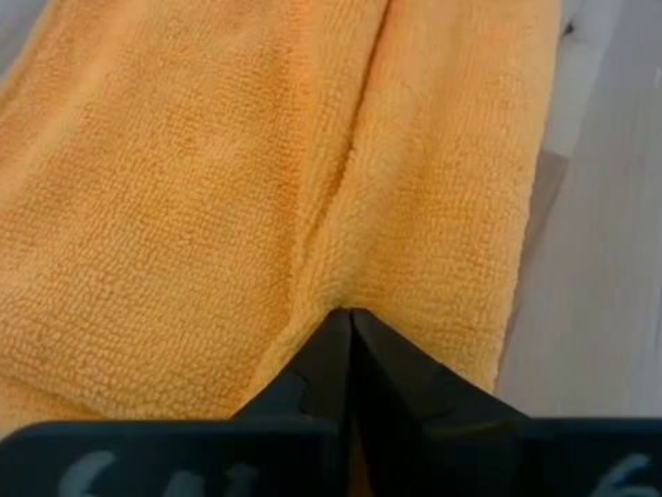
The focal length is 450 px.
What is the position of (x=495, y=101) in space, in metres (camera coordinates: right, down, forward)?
(0.043, -0.039, 0.120)

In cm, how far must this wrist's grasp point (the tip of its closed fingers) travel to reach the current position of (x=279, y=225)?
3.1

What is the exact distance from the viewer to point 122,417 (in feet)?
0.315

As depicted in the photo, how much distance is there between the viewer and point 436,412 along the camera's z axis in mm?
60

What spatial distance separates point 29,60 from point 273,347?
10.9 cm

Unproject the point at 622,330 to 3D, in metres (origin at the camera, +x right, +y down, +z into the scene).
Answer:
(0.067, 0.019, 0.106)

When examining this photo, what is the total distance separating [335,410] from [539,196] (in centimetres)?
8.6

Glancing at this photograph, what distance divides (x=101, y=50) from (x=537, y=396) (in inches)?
5.82

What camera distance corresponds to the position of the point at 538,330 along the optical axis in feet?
0.350

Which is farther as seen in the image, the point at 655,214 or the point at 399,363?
the point at 655,214

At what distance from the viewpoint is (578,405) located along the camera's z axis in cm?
10.2

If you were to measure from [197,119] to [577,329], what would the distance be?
110mm

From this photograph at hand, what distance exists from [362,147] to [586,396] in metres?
0.077

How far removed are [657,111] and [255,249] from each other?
11.5cm

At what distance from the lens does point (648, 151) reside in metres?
0.122

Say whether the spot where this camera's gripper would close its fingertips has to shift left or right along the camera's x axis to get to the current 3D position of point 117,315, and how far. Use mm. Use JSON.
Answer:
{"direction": "left", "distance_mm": 54}

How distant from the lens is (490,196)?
0.359ft

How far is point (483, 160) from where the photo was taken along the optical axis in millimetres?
113

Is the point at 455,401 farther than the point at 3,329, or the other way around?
the point at 3,329

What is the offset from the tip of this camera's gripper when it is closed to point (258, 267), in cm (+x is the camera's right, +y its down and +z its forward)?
(-2.2, -1.6, 0.0)

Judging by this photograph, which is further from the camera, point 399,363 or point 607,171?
point 607,171

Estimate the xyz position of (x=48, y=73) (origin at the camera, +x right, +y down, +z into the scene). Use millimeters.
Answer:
(-82, -50, 123)

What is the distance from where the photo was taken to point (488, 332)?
101 mm

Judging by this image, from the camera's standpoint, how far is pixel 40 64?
12.4 centimetres
